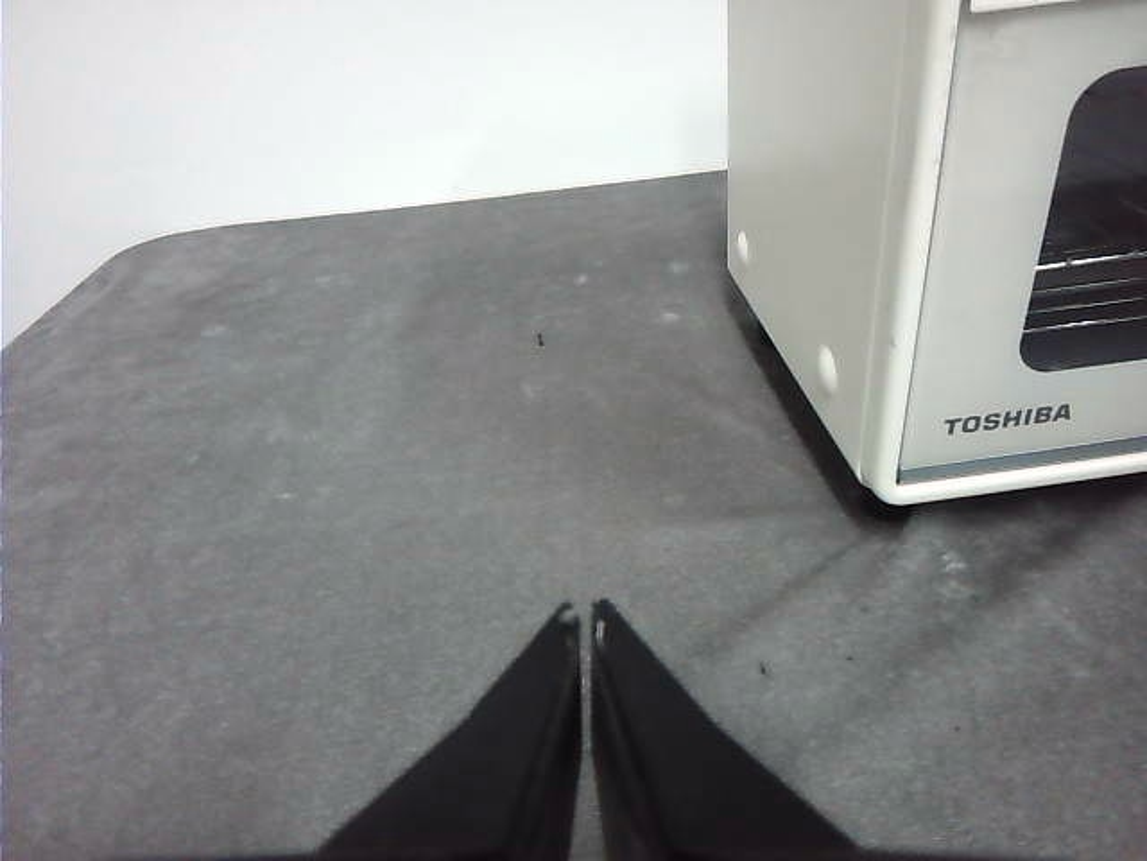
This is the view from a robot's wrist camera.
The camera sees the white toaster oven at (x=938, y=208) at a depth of 222 millimeters.
